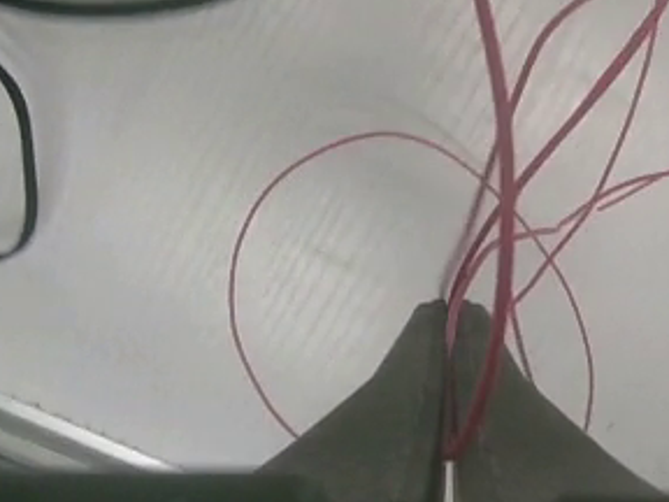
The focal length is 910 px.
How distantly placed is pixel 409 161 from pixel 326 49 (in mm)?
46

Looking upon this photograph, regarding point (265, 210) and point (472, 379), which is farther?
point (265, 210)

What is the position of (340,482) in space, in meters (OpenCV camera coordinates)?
(0.001, 0.020, 0.079)

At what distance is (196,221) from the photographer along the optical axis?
314 mm

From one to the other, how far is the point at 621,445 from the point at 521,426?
0.263m

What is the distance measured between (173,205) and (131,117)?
3.2 cm

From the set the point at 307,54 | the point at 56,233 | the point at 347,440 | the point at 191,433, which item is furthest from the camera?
the point at 191,433

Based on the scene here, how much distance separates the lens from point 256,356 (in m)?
0.328

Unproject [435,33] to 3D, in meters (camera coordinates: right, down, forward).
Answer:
(0.033, -0.070, 0.291)

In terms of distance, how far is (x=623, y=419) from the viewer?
0.330 m

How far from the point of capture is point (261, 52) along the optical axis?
0.295 meters

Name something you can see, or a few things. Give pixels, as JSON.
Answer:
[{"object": "thin pinkish-red wire", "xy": [502, 128]}]

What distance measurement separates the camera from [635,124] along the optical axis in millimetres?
296

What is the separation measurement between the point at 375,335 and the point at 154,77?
115 mm

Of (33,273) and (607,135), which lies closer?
(607,135)

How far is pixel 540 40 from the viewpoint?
0.290m

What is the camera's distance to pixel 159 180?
0.310m

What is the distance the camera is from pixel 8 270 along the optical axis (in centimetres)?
32.2
